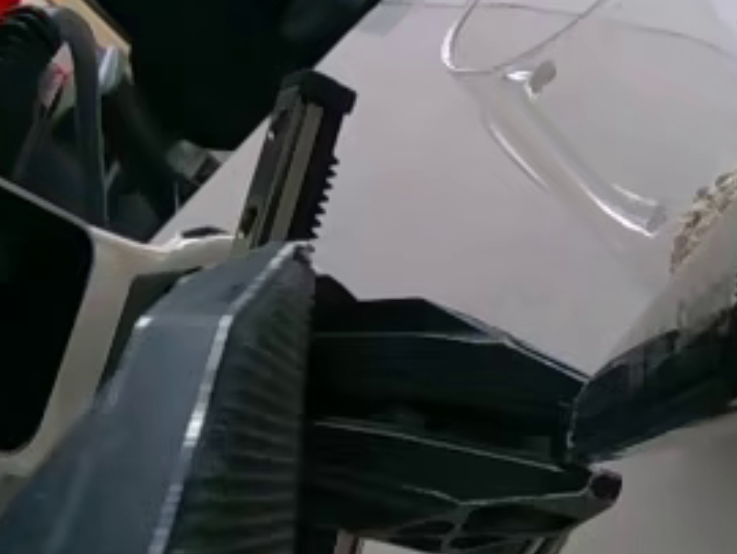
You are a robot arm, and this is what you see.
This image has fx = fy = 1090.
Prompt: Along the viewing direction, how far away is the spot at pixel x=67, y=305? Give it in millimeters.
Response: 179mm.

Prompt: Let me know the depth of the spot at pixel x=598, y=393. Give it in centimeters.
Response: The spot at pixel x=598, y=393 sits about 10.0cm away.

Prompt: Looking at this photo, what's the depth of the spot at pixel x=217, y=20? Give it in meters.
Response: Close to 0.892m.

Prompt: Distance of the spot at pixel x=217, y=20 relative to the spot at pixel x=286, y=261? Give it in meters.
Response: It's about 0.834m.

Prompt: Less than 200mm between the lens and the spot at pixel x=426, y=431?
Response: Yes.

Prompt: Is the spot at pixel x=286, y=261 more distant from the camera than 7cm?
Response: Yes.

